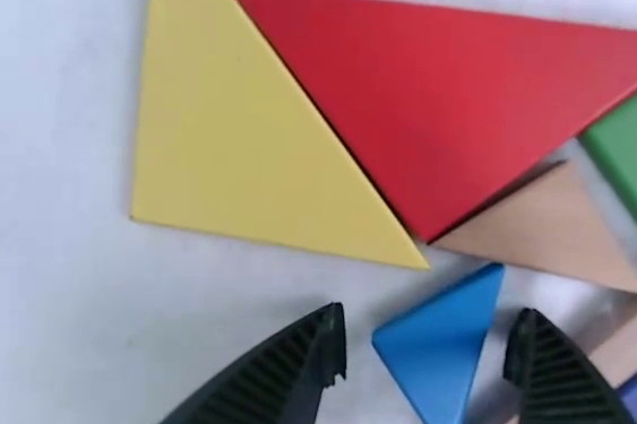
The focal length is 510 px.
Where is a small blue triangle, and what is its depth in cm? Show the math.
Position in the image: (447, 345)
Edge pixels: (372, 333), (477, 362)
Apparent size = √((477 − 372)² + (362 − 333)²) = 109 px
Real size ≈ 2.4 cm
Depth = focal length × real size / apparent size = 510 × 2.4 / 109 = 11.2 cm
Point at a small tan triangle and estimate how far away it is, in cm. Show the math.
Position in the image: (543, 232)
Edge pixels: (541, 270), (566, 162)
Apparent size = √((566 − 541)² + (270 − 162)²) = 111 px
Real size ≈ 2.3 cm
Depth = focal length × real size / apparent size = 510 × 2.3 / 111 = 10.6 cm
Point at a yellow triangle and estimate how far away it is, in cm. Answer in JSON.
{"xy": [227, 136], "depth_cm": 10.7}
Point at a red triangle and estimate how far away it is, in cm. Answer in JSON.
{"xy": [453, 92], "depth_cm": 10.2}
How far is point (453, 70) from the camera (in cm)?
10.1
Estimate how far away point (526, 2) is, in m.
0.10
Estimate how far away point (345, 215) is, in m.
0.11
